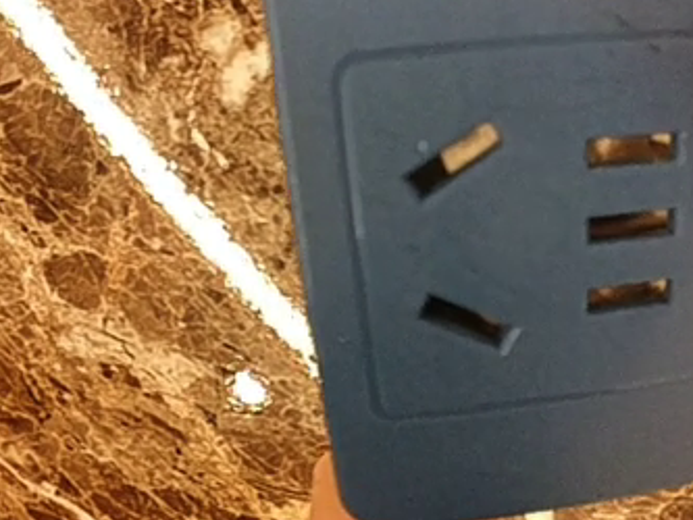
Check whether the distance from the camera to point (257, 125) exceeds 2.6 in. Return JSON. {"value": true}
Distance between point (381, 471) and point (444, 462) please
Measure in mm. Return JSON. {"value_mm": 6}
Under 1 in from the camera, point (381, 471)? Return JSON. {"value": false}
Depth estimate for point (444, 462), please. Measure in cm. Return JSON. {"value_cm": 6.3}
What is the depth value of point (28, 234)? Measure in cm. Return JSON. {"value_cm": 16.3}
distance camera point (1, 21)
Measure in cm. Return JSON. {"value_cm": 14.4}
